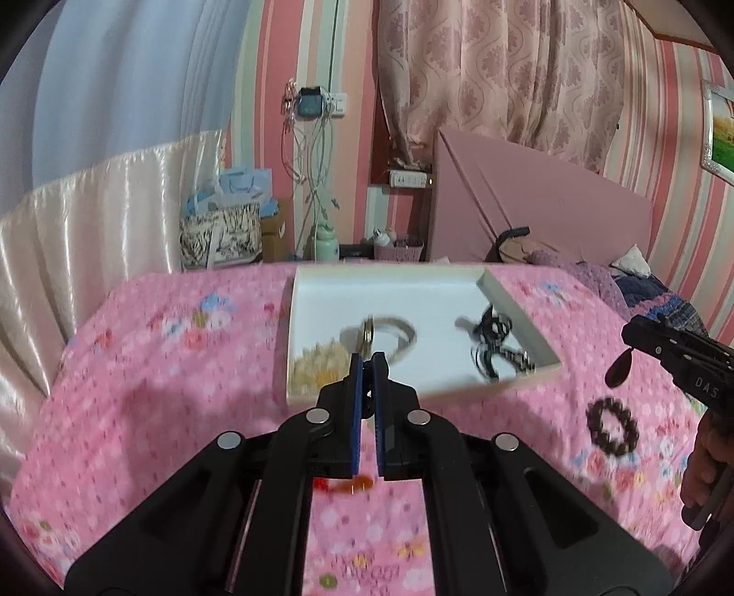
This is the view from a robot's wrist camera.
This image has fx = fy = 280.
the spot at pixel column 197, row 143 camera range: 719 mm
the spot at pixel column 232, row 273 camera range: 437 mm
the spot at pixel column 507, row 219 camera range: 1061 mm
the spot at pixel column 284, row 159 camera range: 933 mm
